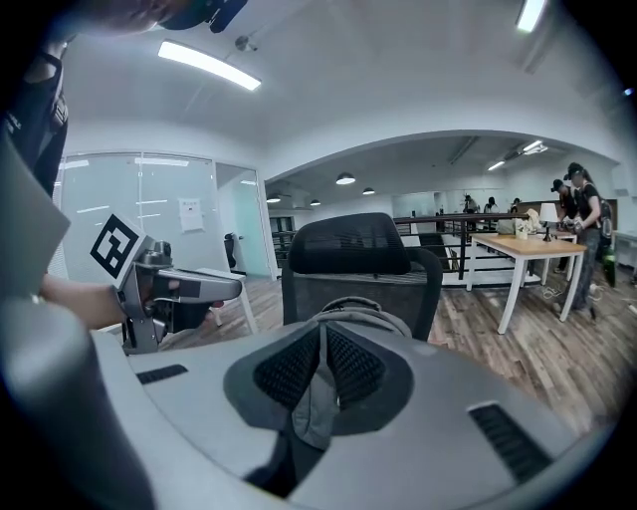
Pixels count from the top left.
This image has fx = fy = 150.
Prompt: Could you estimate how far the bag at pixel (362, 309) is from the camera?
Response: 0.33 meters.

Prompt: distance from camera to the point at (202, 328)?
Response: 1.51 meters.

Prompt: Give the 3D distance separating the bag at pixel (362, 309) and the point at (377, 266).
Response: 0.12 meters.

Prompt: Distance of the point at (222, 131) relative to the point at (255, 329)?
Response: 3.20 meters.

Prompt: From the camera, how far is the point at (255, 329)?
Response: 1.07 meters.

